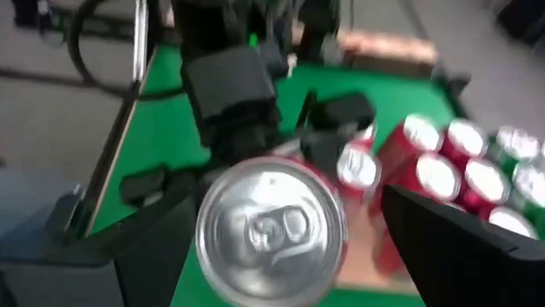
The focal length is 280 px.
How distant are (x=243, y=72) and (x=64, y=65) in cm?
201.6

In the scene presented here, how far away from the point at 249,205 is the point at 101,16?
74.5cm

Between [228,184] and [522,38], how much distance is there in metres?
3.867

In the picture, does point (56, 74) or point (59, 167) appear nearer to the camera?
point (59, 167)

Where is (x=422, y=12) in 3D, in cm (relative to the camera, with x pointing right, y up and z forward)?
(155.5, 145.8, 289.9)

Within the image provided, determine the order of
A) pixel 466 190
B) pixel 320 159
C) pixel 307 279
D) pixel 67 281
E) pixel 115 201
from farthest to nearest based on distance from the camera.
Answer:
pixel 115 201 → pixel 466 190 → pixel 320 159 → pixel 307 279 → pixel 67 281

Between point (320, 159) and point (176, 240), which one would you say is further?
point (320, 159)

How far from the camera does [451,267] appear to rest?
7.4cm

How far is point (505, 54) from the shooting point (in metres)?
2.692

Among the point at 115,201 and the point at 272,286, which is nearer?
the point at 272,286

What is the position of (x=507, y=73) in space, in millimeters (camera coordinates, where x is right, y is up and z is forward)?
(2093, 711, 2494)

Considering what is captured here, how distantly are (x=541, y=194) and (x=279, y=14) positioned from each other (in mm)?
377

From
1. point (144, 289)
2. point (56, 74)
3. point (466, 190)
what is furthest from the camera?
point (56, 74)

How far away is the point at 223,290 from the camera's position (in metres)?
0.101

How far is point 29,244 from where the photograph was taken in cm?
35.1

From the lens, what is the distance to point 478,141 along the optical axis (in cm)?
37.5

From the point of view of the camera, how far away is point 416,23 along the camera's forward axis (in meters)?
2.726

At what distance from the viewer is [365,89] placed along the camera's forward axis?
0.667 meters

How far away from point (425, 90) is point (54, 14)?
87.7 cm

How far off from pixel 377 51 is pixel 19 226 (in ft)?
2.670

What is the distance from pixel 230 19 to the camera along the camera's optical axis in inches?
7.42

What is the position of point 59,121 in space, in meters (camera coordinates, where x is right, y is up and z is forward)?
(-1.105, 0.166, 1.437)

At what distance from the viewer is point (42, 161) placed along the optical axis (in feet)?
4.245
